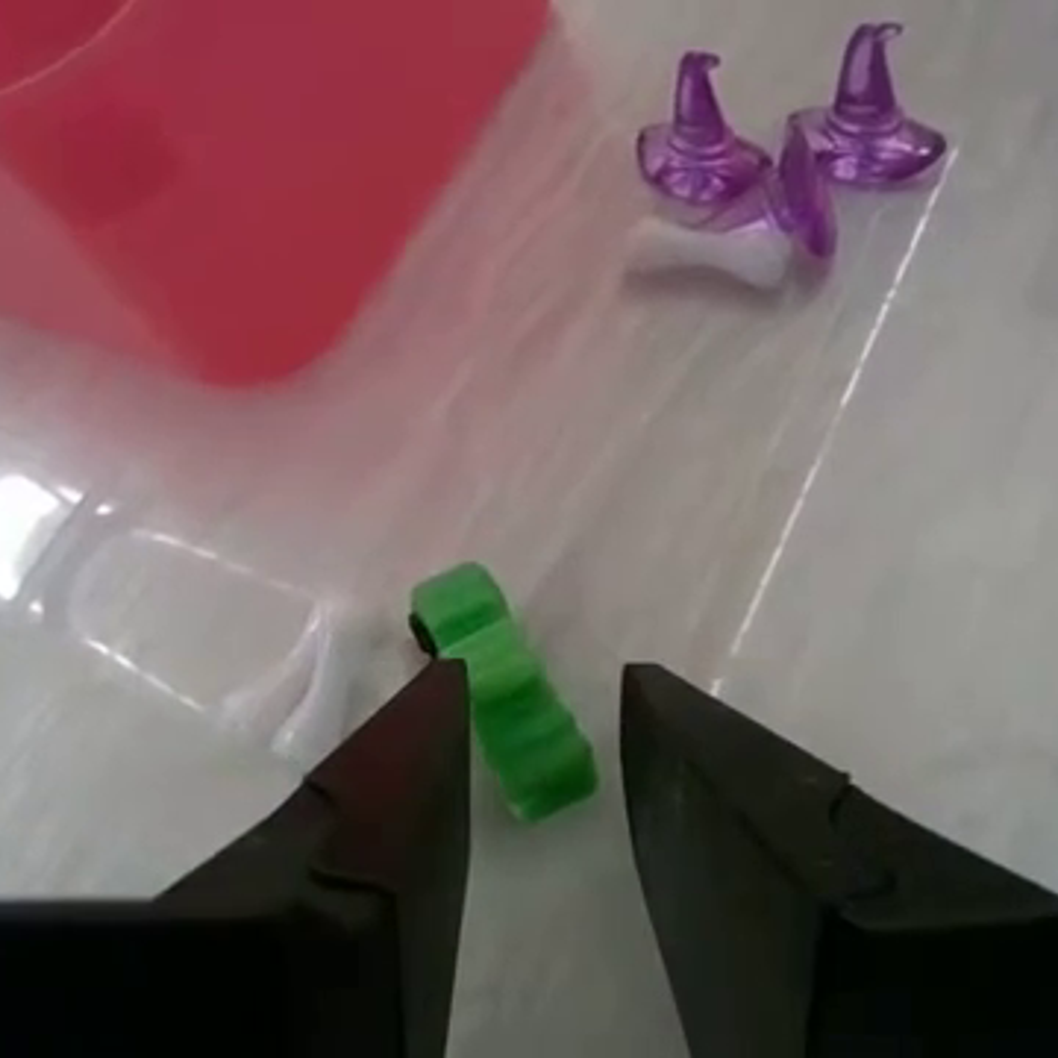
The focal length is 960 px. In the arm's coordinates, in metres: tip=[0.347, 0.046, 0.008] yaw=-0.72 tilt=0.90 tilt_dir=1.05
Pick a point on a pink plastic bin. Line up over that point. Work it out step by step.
Pink plastic bin: pixel (142, 171)
Going straight down, the gripper lands at: (553, 711)
Error right in the picture ~ -0.039 m
Error up in the picture ~ 0.057 m
Picture right, in the arm's axes = (cos(yaw), sin(yaw)) = (cos(-0.72), sin(-0.72)) = (0.752, -0.659)
Picture up, in the arm's axes = (-sin(yaw), cos(yaw)) = (0.659, 0.752)
Move = error right * picture right + error up * picture up = -0.039 * (0.752, -0.659) + 0.057 * (0.659, 0.752) = (0.008, 0.069) m
New position = tip + move = (0.347, 0.046) + (0.008, 0.069) = (0.355, 0.115) m
Length of the move = sqrt(0.008**2 + 0.069**2) = 0.069 m
Lined up before the move (within 0.02 m)? 0.069 >= 0.02, so no
